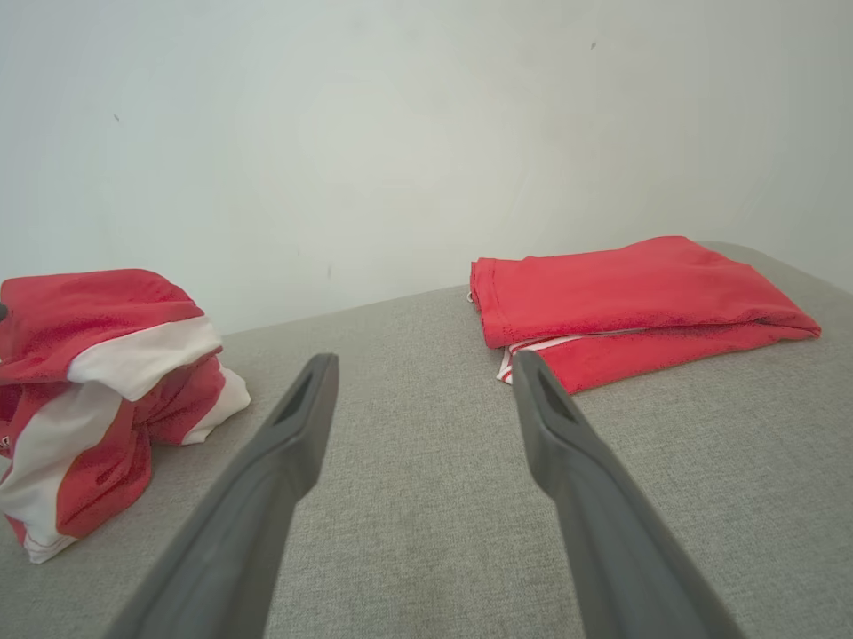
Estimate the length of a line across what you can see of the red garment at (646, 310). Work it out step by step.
True size ~ 20.6 cm
Endpoints: (483, 330), (783, 294)
Size in pixels = sqrt((783 - 483)**2 + (330 - 294)**2) = 302 px
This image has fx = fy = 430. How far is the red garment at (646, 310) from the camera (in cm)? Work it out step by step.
Distance from the camera = focal length * true size / size in pixels = 430 * 20.6 / 302 = 29.3 cm
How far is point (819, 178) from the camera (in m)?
0.571
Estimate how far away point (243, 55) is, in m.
0.486
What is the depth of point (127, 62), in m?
0.482
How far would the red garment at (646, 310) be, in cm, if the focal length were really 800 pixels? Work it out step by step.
Distance from the camera = focal length * true size / size in pixels = 800 * 20.6 / 302 = 54.6 cm
